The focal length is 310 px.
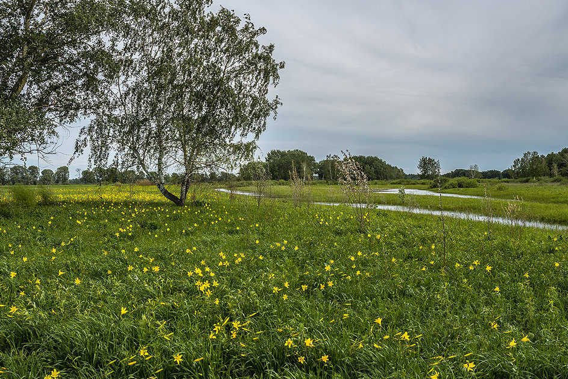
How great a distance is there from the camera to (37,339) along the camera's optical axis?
11.1ft

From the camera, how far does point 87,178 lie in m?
18.9

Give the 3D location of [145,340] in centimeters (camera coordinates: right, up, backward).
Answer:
(-146, -157, -321)

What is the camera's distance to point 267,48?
50.0 feet

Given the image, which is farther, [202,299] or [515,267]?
[515,267]

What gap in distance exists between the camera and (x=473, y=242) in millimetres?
7709

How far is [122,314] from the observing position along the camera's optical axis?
12.4 feet

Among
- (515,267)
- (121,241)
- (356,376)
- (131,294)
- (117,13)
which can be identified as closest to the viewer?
(356,376)

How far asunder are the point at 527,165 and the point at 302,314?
3179 inches

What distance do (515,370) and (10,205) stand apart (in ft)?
54.7

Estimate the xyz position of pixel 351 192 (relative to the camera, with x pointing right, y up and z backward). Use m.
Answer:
(1.89, -0.08, -8.81)

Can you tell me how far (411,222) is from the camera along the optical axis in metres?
11.0

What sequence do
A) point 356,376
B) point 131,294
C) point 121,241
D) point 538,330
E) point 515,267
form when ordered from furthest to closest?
point 121,241 > point 515,267 > point 131,294 > point 538,330 > point 356,376

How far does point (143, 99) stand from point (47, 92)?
3.91 meters

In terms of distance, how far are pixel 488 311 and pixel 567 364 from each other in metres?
1.19

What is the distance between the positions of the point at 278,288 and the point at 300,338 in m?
1.45

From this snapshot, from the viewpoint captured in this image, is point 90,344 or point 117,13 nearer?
point 90,344

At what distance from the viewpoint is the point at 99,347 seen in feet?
10.2

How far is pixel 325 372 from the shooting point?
9.28ft

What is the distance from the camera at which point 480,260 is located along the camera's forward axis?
626 centimetres

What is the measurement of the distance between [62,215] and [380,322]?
38.1 feet

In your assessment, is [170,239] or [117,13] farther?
[117,13]

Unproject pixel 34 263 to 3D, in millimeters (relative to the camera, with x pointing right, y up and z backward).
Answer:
(-4654, -1371, -5625)
